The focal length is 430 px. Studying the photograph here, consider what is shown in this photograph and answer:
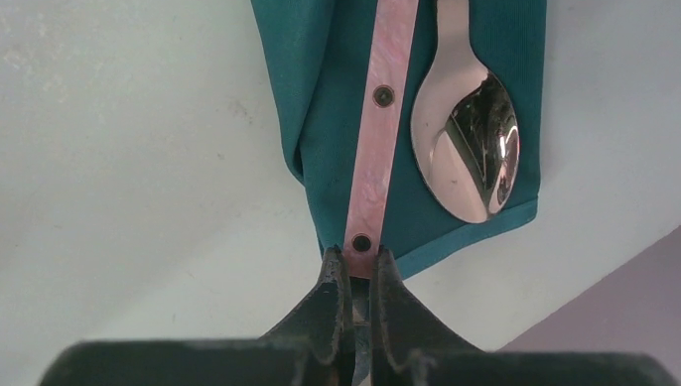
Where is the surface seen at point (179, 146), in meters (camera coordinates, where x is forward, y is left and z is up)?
(0.172, 0.063, 0.018)

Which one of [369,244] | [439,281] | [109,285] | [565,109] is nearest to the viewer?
[369,244]

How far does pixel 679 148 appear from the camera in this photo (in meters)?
0.197

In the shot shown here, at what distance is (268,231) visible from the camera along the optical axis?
0.644 feet

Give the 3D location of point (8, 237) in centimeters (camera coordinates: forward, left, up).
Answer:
(18.4, 13.7, -1.9)

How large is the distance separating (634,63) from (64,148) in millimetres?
232

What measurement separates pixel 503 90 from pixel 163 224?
0.490 ft

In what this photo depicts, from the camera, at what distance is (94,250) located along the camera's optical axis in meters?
0.192

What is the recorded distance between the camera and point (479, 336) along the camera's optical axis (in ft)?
0.822

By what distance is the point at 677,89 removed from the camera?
0.182m

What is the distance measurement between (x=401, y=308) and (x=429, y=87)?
0.087 metres

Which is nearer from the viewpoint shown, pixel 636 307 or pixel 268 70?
pixel 268 70

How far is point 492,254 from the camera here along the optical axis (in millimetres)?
219

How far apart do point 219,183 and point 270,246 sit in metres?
0.039

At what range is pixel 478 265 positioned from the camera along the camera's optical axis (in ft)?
0.725

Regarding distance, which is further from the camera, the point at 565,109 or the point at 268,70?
the point at 565,109

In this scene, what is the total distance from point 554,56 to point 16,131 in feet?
0.679

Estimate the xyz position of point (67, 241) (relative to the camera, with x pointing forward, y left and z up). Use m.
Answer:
(0.188, 0.116, -0.021)

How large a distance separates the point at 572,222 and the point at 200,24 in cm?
19.3

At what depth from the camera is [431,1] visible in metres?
0.144

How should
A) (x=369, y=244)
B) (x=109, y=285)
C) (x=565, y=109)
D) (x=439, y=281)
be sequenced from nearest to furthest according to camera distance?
(x=369, y=244)
(x=565, y=109)
(x=109, y=285)
(x=439, y=281)

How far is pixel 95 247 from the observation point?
0.191 metres

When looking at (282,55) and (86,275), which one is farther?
(86,275)
